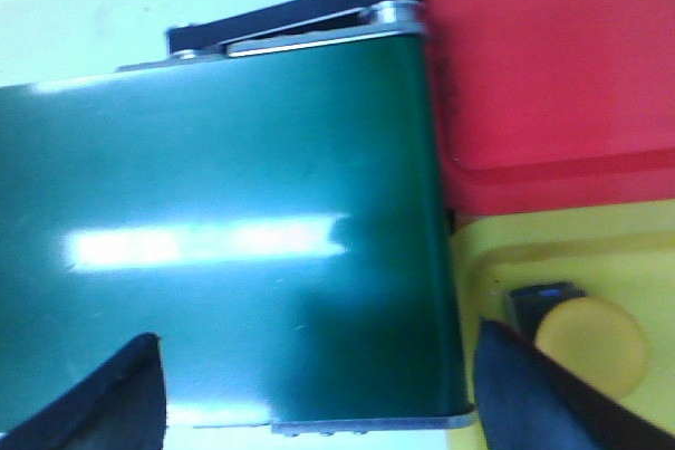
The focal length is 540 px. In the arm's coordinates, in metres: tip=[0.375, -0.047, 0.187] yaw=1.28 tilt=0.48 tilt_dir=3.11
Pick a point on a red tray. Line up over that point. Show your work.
Red tray: pixel (555, 59)
Spot straight below the gripper: (356, 329)
Offset right in the picture ~ 0.097 m
Offset up in the picture ~ 0.122 m
Picture right, in the arm's axes = (cos(yaw), sin(yaw)) = (cos(1.28), sin(1.28)) = (0.287, 0.958)
Picture up, in the arm's axes = (-sin(yaw), cos(yaw)) = (-0.958, 0.287)
Move = offset right * picture right + offset up * picture up = 0.097 * (0.287, 0.958) + 0.122 * (-0.958, 0.287) = (-0.089, 0.128) m
Target = tip + move = (0.375, -0.047) + (-0.089, 0.128) = (0.286, 0.081) m
Length of the move = sqrt((-0.089)**2 + 0.128**2) = 0.156 m
Lined up before moving (within 0.02 m)? 0.156 >= 0.02, so no
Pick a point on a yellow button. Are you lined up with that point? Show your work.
Yellow button: pixel (589, 334)
Spot straight below the gripper: (356, 329)
Offset right in the picture ~ 0.081 m
Offset up in the picture ~ -0.002 m
Picture right, in the arm's axes = (cos(yaw), sin(yaw)) = (cos(1.28), sin(1.28)) = (0.287, 0.958)
Picture up, in the arm's axes = (-sin(yaw), cos(yaw)) = (-0.958, 0.287)
Move = offset right * picture right + offset up * picture up = 0.081 * (0.287, 0.958) + (-0.002) * (-0.958, 0.287) = (0.025, 0.077) m
Target = tip + move = (0.375, -0.047) + (0.025, 0.077) = (0.400, 0.030) m
Length of the move = sqrt(0.025**2 + 0.077**2) = 0.081 m
Lined up (within 0.02 m)? 0.081 >= 0.02, so no
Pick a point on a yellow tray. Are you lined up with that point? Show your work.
Yellow tray: pixel (614, 250)
Spot straight below the gripper: (356, 329)
Offset right in the picture ~ 0.114 m
Offset up in the picture ~ 0.029 m
Picture right, in the arm's axes = (cos(yaw), sin(yaw)) = (cos(1.28), sin(1.28)) = (0.287, 0.958)
Picture up, in the arm's axes = (-sin(yaw), cos(yaw)) = (-0.958, 0.287)
Move = offset right * picture right + offset up * picture up = 0.114 * (0.287, 0.958) + 0.029 * (-0.958, 0.287) = (0.005, 0.118) m
Target = tip + move = (0.375, -0.047) + (0.005, 0.118) = (0.380, 0.071) m
Length of the move = sqrt(0.005**2 + 0.118**2) = 0.118 m
Lined up (within 0.02 m)? 0.118 >= 0.02, so no
